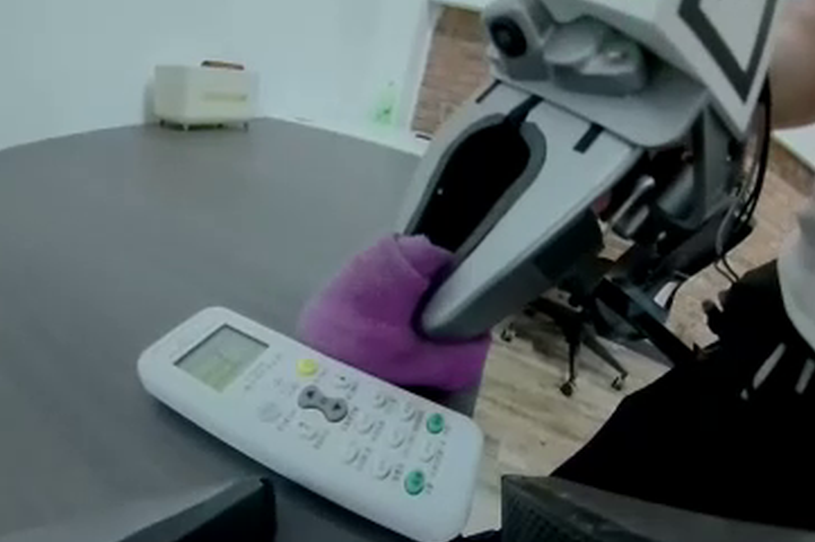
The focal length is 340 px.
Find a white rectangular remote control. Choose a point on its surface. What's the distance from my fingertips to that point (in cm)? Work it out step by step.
Where the fingertips would meet: pixel (405, 473), depth: about 11.0 cm
White rectangular remote control: pixel (312, 416), depth: about 11.6 cm
Forward = object depth - fingertip depth = 11.6 - 11.0 = 0.6 cm
Right of the fingertips: about -3.2 cm
Down from the fingertips: about -1.8 cm
Total distance = sqrt(forward^2 + right^2 + down^2) = sqrt(0.6^2 + (-3.2)^2 + (-1.8)^2) = 3.7 cm
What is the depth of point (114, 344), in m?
0.134
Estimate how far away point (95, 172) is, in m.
0.312
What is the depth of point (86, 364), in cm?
12.1
